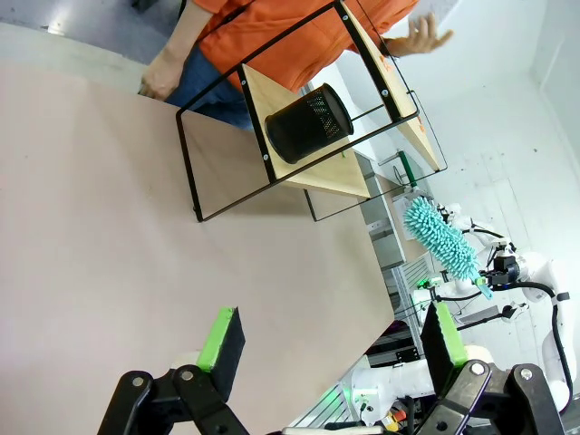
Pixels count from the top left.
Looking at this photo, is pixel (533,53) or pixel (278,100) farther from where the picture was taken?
Pixel (533,53)

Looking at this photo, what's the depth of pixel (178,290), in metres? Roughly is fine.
~0.5 m

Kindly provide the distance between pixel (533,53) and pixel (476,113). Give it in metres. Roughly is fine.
~1.0 m

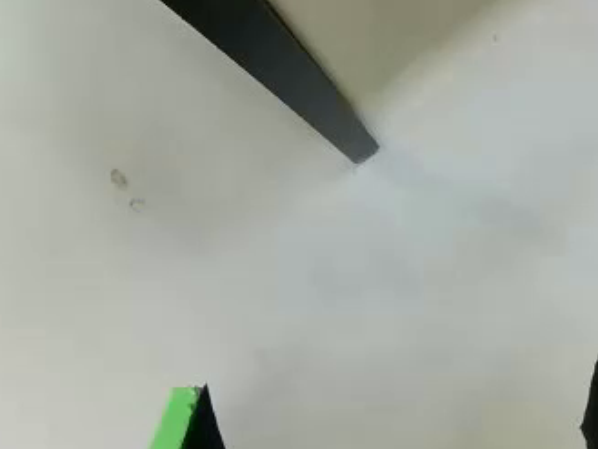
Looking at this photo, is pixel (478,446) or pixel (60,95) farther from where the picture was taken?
Pixel (60,95)

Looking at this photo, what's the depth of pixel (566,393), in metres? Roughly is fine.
~0.2 m

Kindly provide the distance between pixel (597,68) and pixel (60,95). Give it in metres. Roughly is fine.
~0.2 m

